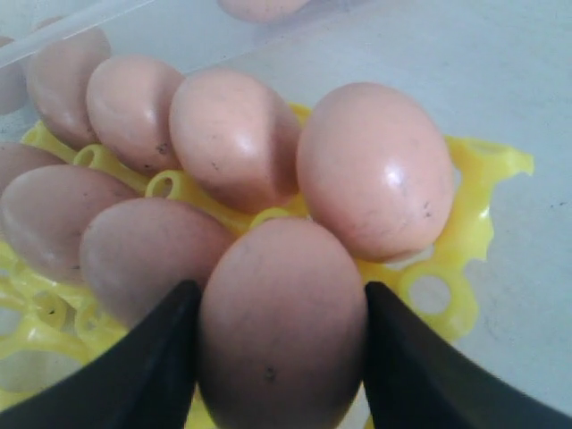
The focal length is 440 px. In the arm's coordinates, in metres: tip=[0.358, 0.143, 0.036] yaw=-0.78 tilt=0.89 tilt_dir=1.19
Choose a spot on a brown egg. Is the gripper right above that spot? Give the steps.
Brown egg: at (282, 317)
Where the gripper would land: (282, 314)
Offset right in the image ≈ 0.012 m
Offset up in the image ≈ -0.006 m
Image right, in the arm's axes = (cos(yaw), sin(yaw)) = (cos(-0.78), sin(-0.78)) = (0.711, -0.703)
Image up, in the arm's axes = (-sin(yaw), cos(yaw)) = (0.703, 0.711)
Move = offset right × image right + offset up × image up = 0.012 × (0.711, -0.703) + (-0.006) × (0.703, 0.711) = (0.004, -0.013) m
New position = tip + move = (0.358, 0.143) + (0.004, -0.013) = (0.362, 0.130) m
Length of the move = √(0.004² + (-0.013)²) = 0.014 m
Lined up (within 0.02 m)? 0.014 < 0.02, so yes
